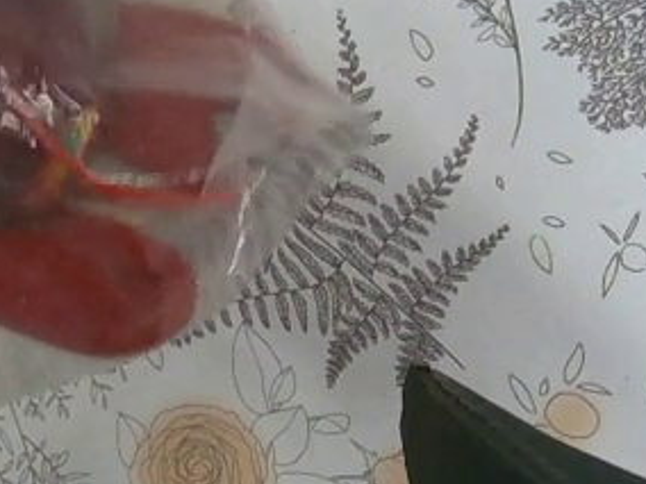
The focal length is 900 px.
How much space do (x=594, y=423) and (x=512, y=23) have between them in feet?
0.329

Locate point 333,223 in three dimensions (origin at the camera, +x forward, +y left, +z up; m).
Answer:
(0.239, -0.002, 0.005)

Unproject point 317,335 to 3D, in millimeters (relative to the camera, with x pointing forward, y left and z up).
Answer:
(241, 2, -25)

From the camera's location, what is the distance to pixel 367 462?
24.2 cm

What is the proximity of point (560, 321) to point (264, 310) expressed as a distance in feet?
0.244

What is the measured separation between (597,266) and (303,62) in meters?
0.089

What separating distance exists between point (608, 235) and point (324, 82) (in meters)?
0.079

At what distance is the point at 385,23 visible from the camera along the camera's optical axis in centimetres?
23.3

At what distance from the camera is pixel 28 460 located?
0.256 meters

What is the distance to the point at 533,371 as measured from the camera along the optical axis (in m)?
0.234

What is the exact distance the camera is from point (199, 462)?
0.248 meters

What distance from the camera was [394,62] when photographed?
23.4cm

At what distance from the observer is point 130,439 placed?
0.251 m

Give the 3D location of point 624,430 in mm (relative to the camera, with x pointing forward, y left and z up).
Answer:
(232, -72, -46)

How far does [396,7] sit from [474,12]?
1.9 cm

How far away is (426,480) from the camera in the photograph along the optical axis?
0.140 metres

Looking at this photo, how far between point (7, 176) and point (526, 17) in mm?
131

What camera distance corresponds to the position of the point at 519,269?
23.3cm
